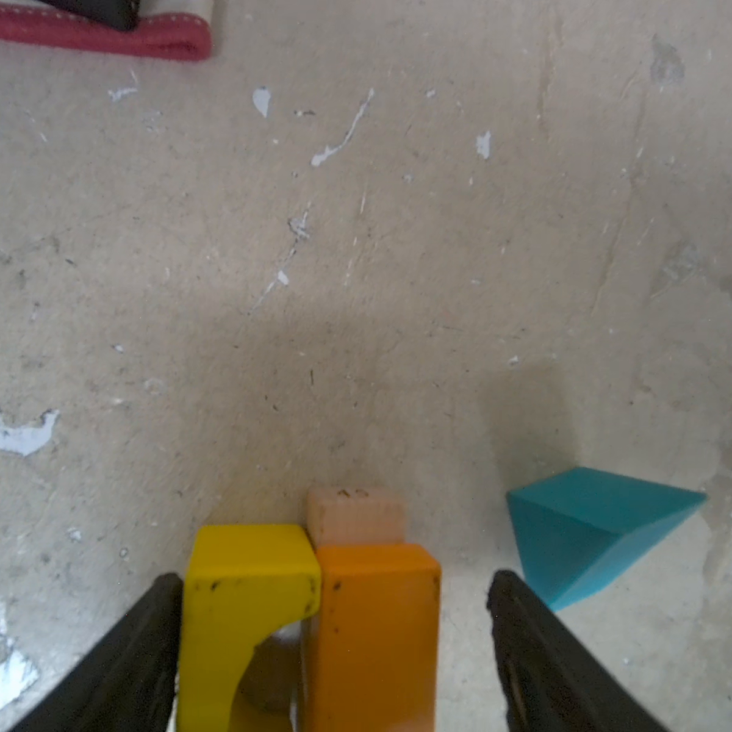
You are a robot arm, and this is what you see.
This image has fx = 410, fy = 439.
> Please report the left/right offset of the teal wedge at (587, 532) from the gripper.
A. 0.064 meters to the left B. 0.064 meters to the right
B
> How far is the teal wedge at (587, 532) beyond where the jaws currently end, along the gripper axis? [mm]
12 millimeters.
